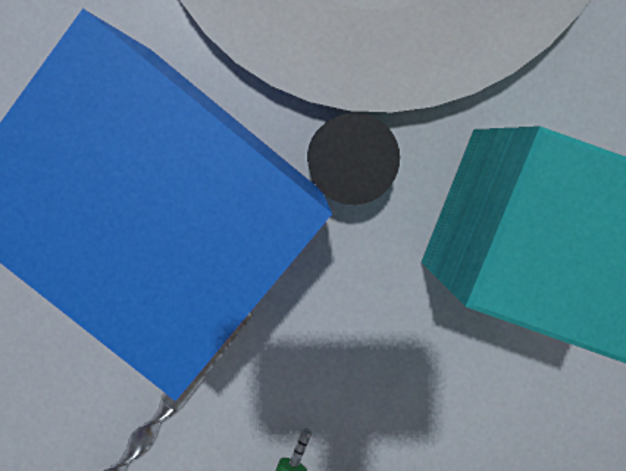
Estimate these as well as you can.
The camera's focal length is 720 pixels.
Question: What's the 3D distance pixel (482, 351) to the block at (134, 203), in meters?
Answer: 0.137 meters.

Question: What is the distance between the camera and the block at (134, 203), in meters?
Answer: 0.163 meters.

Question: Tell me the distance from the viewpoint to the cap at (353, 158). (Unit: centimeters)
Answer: 20.7 centimeters.

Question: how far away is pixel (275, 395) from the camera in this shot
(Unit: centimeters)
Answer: 24.7 centimeters.

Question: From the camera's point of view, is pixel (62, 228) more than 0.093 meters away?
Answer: Yes.

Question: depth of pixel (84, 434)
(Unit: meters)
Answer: 0.248 meters.

